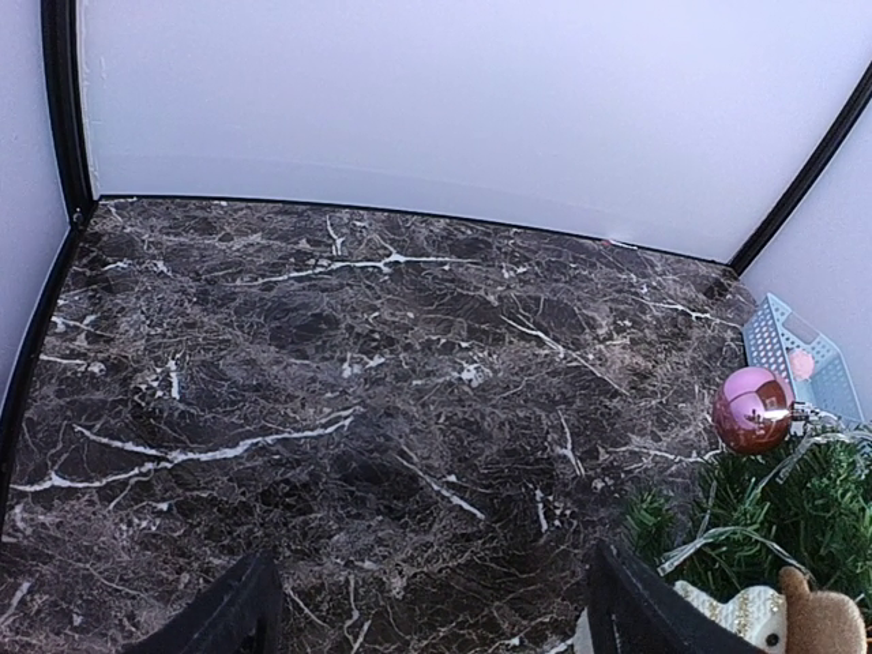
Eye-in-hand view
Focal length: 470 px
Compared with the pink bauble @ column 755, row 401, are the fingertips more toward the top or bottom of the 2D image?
Bottom.
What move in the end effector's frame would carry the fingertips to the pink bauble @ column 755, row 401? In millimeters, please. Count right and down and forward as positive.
[164, 24, 100]
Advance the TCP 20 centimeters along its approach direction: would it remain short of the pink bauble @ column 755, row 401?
No.
